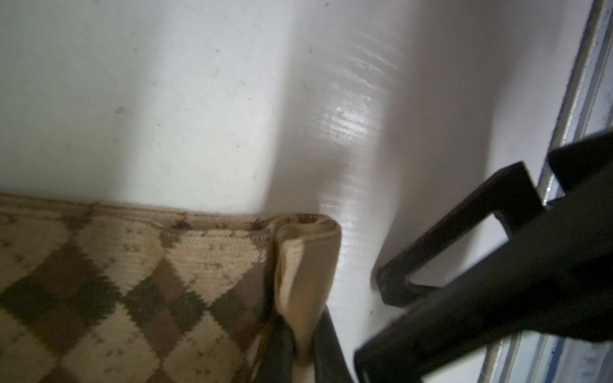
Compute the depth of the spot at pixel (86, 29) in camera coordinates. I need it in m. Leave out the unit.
0.068

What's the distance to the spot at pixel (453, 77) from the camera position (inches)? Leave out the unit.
4.4

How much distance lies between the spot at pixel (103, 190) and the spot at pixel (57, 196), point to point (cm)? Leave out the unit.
1.3

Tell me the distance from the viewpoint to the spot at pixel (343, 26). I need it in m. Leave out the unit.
0.092

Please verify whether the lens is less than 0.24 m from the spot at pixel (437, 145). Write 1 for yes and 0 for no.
1

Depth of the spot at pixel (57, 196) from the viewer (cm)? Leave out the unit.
7.1

